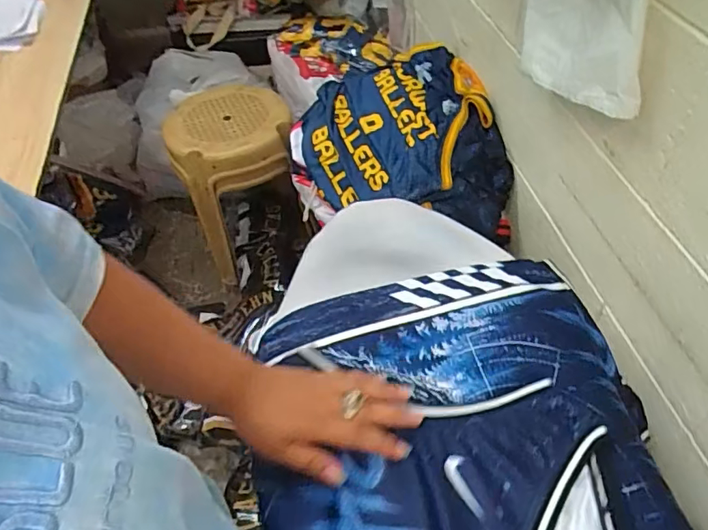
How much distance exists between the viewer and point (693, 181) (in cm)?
51.0

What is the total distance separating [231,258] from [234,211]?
19.7 cm

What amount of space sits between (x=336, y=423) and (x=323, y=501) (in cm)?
6.3

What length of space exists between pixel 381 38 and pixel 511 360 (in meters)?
1.235

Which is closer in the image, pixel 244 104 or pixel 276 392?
pixel 276 392

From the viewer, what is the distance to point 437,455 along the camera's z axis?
0.468 m

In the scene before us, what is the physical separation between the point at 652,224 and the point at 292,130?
0.895 m

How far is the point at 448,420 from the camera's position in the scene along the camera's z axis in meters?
0.485

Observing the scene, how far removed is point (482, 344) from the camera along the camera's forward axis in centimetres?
53.8

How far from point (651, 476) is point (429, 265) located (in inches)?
12.36

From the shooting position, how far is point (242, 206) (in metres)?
1.660

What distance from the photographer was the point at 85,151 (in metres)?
1.707

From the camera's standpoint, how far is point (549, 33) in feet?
2.238

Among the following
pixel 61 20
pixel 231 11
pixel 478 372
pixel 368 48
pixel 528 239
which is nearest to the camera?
pixel 478 372

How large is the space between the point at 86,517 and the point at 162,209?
1720 millimetres

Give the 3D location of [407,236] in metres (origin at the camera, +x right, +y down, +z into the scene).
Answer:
(0.078, -0.041, 0.702)

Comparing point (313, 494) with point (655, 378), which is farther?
point (655, 378)

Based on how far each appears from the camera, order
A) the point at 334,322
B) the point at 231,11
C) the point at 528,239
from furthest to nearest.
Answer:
1. the point at 231,11
2. the point at 528,239
3. the point at 334,322

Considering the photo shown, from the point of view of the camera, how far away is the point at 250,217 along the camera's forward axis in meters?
1.664

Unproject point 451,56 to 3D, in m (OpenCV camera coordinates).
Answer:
(0.221, -0.466, 1.091)

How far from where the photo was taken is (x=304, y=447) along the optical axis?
46.5 centimetres

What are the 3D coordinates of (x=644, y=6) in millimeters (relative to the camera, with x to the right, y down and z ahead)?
(304, -271, 483)

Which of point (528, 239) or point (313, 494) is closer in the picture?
point (313, 494)
